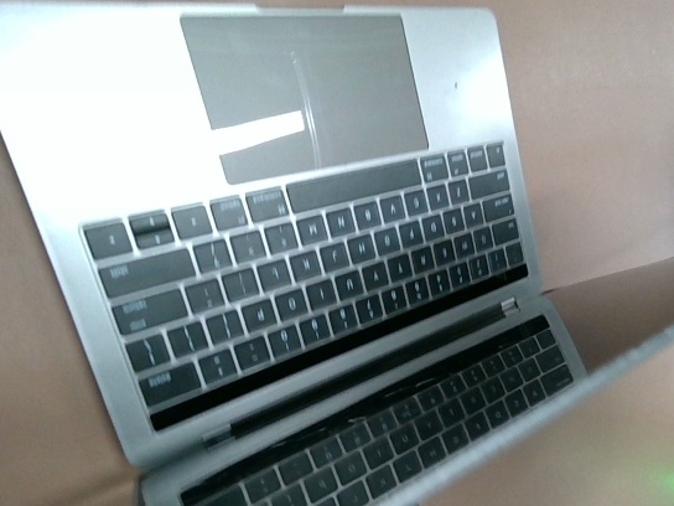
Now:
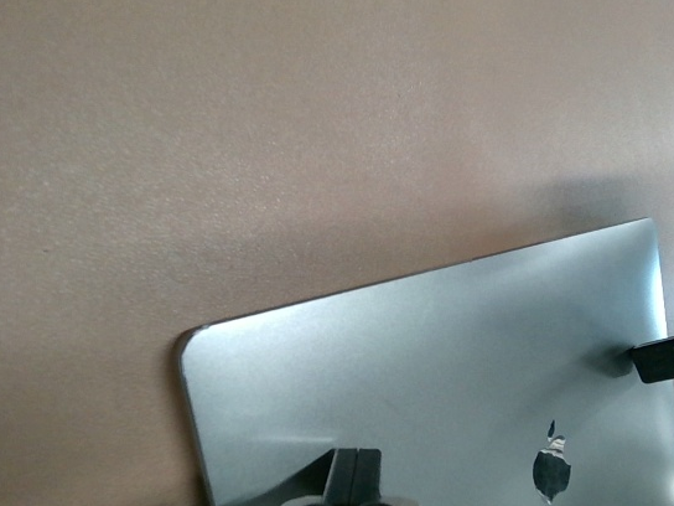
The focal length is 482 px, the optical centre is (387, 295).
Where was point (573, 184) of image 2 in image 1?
out of view
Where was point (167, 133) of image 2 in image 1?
out of view
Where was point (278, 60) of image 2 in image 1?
out of view
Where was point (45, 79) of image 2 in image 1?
out of view
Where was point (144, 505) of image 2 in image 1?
out of view
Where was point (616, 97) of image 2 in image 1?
out of view
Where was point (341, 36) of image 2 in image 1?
out of view
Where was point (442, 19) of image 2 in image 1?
out of view
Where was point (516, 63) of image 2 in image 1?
out of view
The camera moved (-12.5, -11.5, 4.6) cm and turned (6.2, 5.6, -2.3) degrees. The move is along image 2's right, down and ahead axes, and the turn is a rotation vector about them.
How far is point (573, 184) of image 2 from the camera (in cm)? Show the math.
Match in image 1: out of view, so can't triangulate
Depth ≈ 27.1 cm
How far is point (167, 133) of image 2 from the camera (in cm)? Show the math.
Match in image 1: out of view, so can't triangulate
Depth ≈ 13.5 cm
